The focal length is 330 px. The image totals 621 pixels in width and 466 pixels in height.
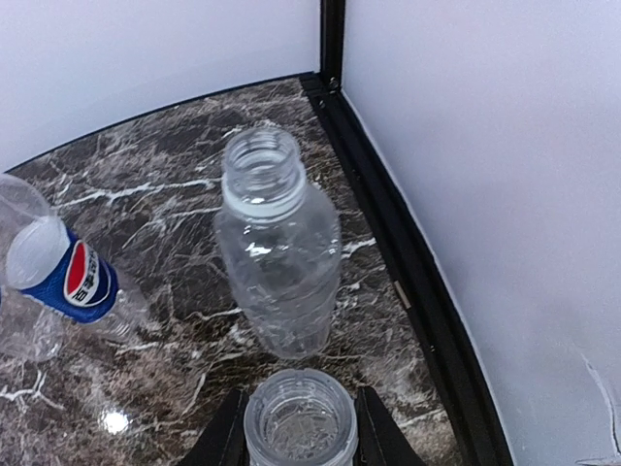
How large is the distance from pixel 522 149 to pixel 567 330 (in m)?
0.133

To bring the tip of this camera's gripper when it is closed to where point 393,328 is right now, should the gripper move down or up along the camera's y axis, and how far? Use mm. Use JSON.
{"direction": "down", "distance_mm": 34}

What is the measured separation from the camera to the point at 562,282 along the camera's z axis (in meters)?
0.179

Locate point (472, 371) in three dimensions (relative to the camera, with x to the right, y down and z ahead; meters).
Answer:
(0.170, 0.137, 0.282)

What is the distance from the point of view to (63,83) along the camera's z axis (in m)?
0.369

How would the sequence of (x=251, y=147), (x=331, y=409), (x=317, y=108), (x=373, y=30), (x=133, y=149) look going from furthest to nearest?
(x=317, y=108) > (x=133, y=149) > (x=373, y=30) > (x=251, y=147) > (x=331, y=409)

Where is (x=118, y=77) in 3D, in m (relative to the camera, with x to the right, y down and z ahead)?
(-0.269, -0.231, 0.402)

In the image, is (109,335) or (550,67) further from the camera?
(109,335)

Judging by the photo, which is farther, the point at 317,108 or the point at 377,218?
the point at 317,108

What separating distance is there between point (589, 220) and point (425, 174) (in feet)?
0.663

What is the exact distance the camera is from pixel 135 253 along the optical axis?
32.9 cm

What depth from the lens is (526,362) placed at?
227 millimetres

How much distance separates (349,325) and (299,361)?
5.5cm

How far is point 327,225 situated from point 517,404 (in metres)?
0.274

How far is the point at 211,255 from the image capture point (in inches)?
12.84

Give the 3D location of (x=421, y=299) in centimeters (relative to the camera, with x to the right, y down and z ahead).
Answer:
(11.9, 6.5, 31.0)

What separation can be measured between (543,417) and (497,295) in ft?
0.405

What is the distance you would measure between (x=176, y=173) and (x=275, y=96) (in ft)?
0.589

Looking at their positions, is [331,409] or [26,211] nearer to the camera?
[331,409]

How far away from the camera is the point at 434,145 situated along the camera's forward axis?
0.306m

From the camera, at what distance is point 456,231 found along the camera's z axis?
1.003ft

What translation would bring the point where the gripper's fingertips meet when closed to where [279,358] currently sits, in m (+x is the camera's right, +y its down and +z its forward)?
(-0.019, 0.054, 0.175)

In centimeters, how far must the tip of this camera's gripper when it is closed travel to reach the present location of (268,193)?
7.0

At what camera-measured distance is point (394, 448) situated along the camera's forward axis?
0.198 feet

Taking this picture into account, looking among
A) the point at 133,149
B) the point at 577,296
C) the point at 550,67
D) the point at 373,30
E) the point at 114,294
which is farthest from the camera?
the point at 133,149

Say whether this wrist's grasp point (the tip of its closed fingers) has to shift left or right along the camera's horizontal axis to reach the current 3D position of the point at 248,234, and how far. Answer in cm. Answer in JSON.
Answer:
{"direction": "left", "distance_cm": 2.1}

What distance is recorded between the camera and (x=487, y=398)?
0.871 ft
